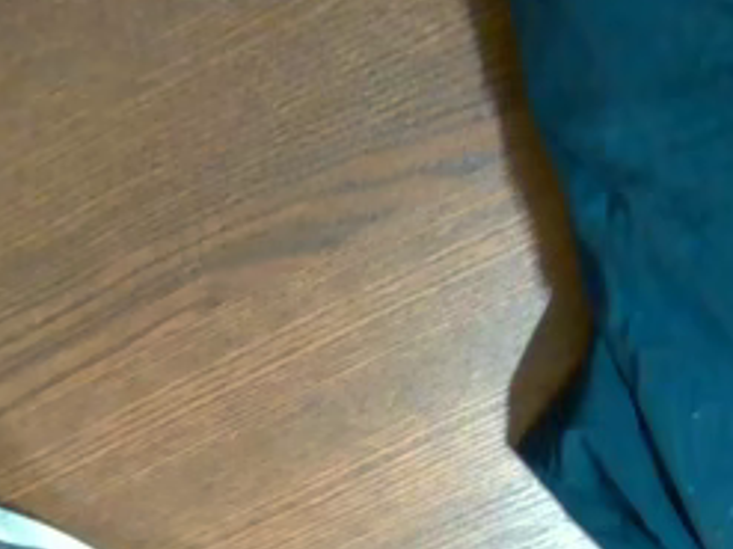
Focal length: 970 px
What is the depth value of the spot at pixel (x=57, y=413)? Use a full sentence.
The spot at pixel (x=57, y=413) lies at roughly 12.2 in from the camera.
Depth estimate for the spot at pixel (x=108, y=455), please. Use a full sentence.
The photo places the spot at pixel (x=108, y=455) at a depth of 12.4 in.
For this image, is the spot at pixel (x=517, y=43) less than 30 in away from the camera?
Yes.
